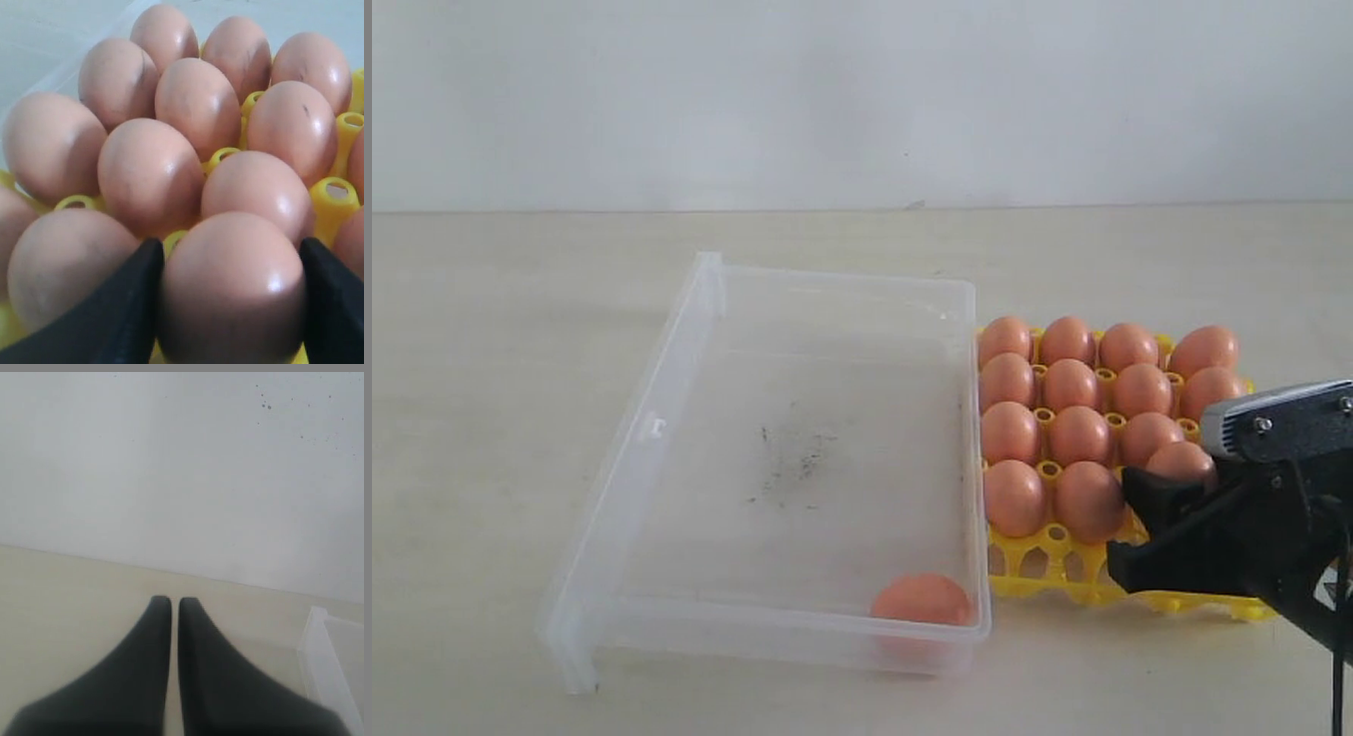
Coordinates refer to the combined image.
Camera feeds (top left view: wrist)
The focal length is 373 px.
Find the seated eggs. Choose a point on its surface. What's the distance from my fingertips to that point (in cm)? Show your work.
Where the fingertips would meet: at (232, 265), depth: about 12.0 cm
Seated eggs: at (253, 189), depth: about 11.9 cm
Ahead = object depth - fingertip depth = 11.9 - 12.0 = -0.1 cm
Right of the fingertips: about 0.7 cm
Down from the fingertips: about -2.4 cm
Distance = sqrt(ahead^2 + right^2 + down^2) = sqrt((-0.1)^2 + 0.7^2 + (-2.4)^2) = 2.5 cm
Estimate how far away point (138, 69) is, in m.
0.180
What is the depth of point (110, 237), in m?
0.114
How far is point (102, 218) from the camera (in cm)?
12.0
